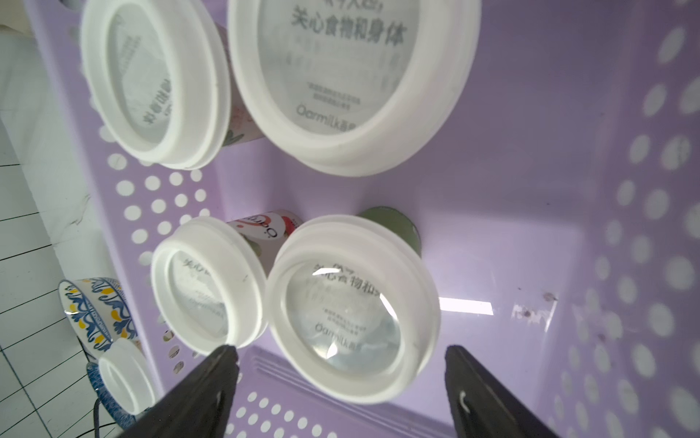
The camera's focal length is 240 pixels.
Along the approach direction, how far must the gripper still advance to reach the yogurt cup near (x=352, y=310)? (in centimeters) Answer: About 1.2 cm.
